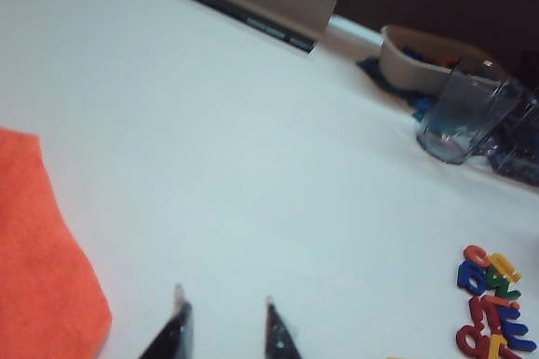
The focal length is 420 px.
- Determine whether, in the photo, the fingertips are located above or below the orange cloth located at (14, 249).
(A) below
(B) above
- (A)
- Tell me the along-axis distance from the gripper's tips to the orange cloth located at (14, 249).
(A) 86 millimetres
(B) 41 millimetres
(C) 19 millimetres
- (A)
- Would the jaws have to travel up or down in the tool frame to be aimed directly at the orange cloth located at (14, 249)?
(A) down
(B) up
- (A)
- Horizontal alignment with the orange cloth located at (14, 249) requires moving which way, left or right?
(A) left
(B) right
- (A)
